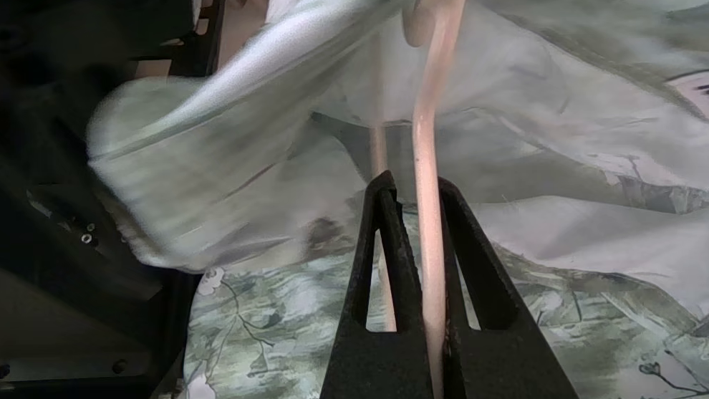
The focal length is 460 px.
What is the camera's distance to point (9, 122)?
0.825 feet

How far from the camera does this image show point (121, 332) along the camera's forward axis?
0.340 m

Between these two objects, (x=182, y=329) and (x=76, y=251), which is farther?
(x=182, y=329)

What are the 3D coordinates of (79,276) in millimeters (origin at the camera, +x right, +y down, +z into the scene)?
(-172, 48, 298)

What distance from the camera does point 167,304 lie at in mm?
409

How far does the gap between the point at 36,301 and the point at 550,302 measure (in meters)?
0.298

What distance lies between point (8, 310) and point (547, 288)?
0.322m

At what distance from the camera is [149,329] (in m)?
0.376

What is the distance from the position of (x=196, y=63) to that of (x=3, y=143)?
316 millimetres

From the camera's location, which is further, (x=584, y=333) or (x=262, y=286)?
(x=262, y=286)

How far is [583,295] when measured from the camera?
0.843 feet

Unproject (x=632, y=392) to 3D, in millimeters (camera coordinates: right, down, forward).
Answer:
(142, 98, 226)

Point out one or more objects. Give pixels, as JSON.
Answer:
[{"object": "thin cream-coloured wire hanger", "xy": [429, 183]}]

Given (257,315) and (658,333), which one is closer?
(658,333)

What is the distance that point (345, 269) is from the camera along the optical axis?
326 mm

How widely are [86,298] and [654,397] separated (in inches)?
13.16

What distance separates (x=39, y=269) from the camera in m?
0.264

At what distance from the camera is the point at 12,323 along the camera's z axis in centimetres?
30.6
